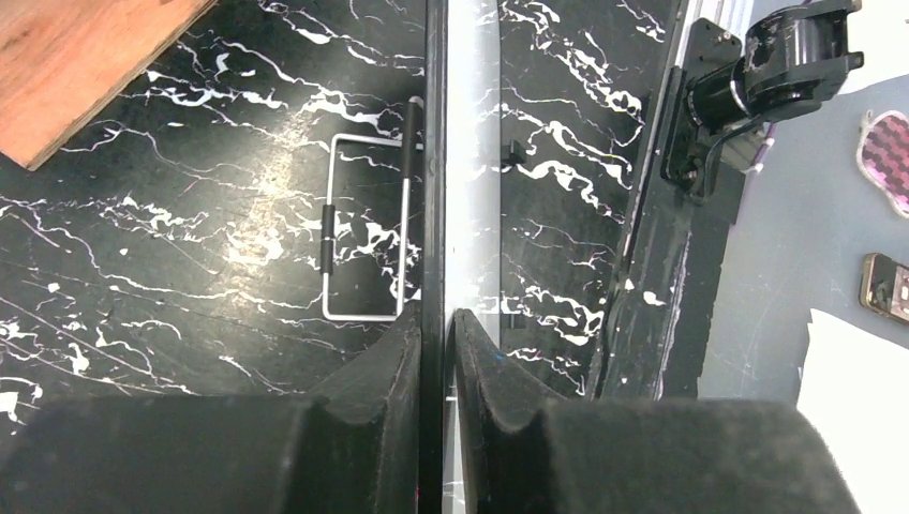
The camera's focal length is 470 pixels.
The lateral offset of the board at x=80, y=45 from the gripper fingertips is 255 mm left.
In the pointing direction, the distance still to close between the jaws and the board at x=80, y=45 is 241 mm.
